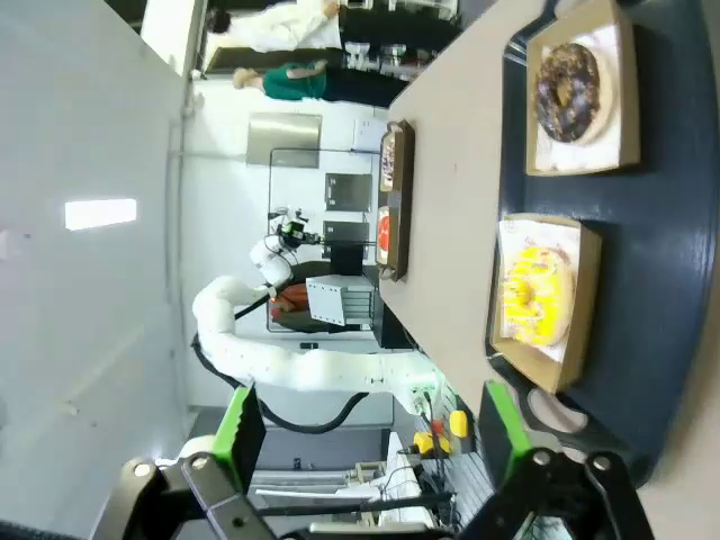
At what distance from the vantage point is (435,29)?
79.91 inches

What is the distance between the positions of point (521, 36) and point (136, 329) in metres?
3.570

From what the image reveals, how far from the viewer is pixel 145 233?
3.335m

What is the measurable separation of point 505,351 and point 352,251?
7.759 ft

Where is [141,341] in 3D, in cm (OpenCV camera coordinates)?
(-195.4, 55.6, 322.8)

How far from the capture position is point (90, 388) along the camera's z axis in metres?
2.322

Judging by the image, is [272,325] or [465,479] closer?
[465,479]

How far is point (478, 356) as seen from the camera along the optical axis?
0.549 meters

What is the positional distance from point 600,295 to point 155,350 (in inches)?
156.25

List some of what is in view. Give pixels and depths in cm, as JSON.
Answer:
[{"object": "chocolate donut", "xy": [568, 78], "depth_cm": 27.8}, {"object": "yellow donut", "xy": [537, 294], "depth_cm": 34.5}]

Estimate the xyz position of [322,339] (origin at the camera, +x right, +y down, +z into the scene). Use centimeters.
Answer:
(-44.1, 67.7, 452.2)

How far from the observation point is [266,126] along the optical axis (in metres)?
4.129

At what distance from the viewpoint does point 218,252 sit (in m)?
4.292

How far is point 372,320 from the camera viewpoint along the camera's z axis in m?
2.162

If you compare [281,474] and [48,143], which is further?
[281,474]

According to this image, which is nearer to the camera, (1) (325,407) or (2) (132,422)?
(2) (132,422)

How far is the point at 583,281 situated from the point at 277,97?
113.49 inches

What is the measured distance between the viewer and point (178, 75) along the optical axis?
3.703 meters
